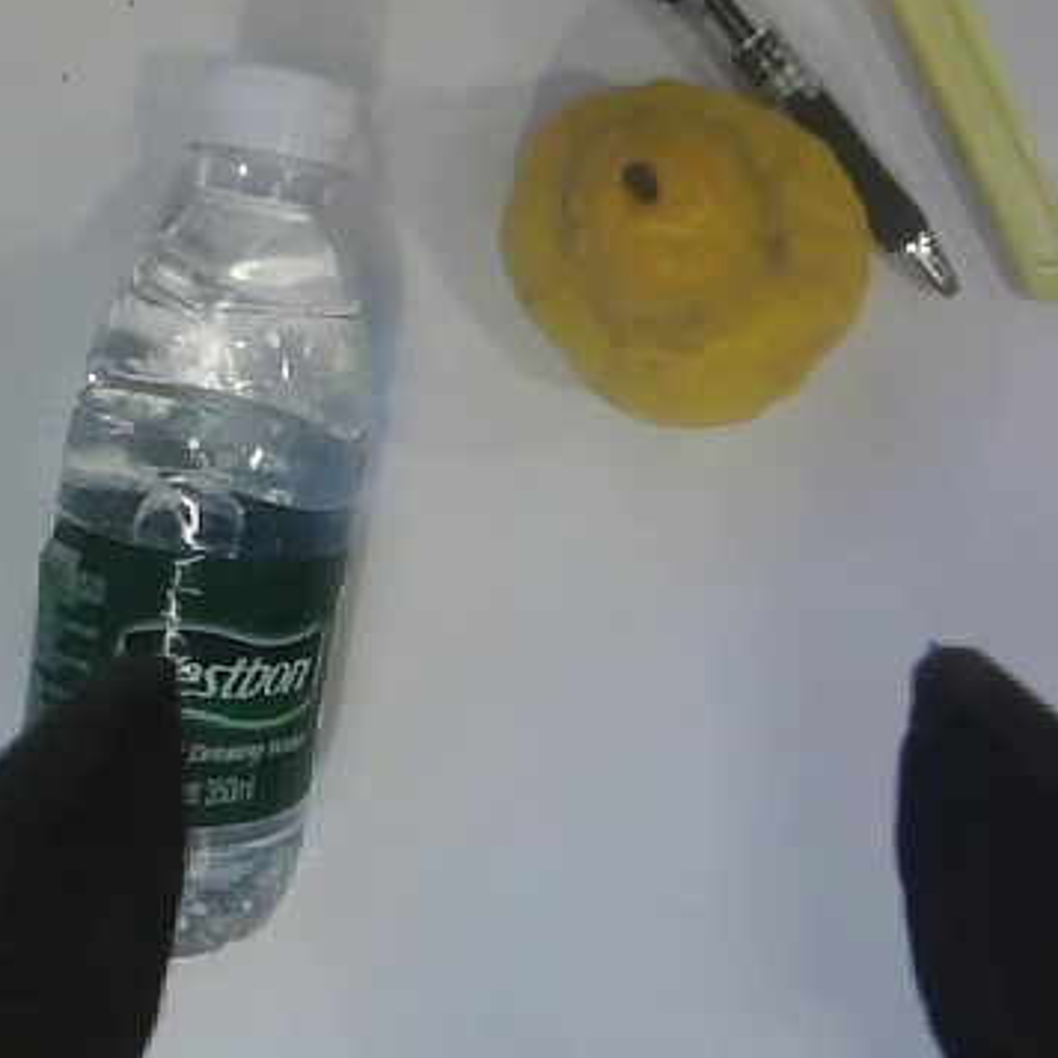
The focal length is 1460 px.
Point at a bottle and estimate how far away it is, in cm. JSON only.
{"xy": [209, 539], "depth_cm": 27.8}
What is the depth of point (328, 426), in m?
0.289
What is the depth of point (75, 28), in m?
0.324
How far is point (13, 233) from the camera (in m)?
0.328
